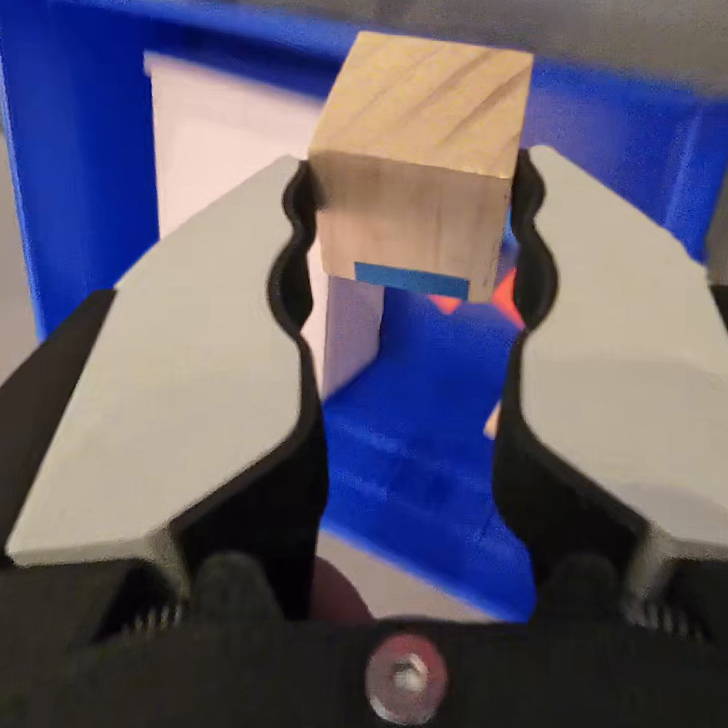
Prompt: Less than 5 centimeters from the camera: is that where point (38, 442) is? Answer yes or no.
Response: no

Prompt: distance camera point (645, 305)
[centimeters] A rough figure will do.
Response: 9 centimeters

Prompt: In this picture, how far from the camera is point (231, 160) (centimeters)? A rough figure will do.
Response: 31 centimeters

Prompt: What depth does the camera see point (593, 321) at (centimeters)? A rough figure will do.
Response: 8 centimeters

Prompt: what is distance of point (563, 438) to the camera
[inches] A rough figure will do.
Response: 3 inches

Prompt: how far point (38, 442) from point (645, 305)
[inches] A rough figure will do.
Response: 3 inches

